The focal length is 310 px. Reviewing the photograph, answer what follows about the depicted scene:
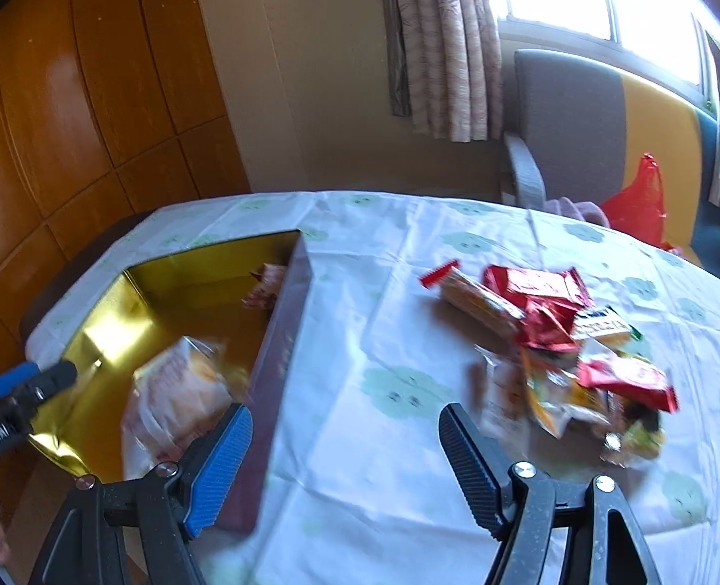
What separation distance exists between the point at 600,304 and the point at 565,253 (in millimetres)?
91

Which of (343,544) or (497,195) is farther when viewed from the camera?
(497,195)

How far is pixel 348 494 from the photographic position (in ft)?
0.520

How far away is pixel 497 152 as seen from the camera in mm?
1103

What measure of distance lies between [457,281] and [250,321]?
7.94 inches

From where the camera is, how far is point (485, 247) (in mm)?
348

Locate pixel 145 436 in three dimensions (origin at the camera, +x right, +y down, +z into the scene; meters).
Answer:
(-0.131, 0.085, 0.138)

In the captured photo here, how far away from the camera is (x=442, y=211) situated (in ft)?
1.375

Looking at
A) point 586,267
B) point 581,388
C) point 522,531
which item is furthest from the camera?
point 586,267

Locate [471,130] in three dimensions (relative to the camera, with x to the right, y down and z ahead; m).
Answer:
(0.381, -0.557, 0.894)

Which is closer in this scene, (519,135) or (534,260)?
(534,260)

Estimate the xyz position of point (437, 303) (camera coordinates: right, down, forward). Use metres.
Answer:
(0.073, 0.010, 0.284)

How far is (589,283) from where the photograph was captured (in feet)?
0.918

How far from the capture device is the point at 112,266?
1.613 feet

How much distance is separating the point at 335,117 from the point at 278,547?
4.986ft

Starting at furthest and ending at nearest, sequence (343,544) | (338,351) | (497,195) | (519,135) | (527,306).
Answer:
(497,195) > (519,135) > (338,351) > (527,306) > (343,544)

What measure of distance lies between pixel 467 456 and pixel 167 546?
0.084 meters

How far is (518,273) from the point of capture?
0.933 ft

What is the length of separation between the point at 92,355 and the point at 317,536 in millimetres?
340

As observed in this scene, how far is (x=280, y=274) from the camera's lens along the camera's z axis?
291mm

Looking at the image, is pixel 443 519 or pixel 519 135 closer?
pixel 443 519

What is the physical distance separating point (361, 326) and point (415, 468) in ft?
0.440

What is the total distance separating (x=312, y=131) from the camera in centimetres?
138.2
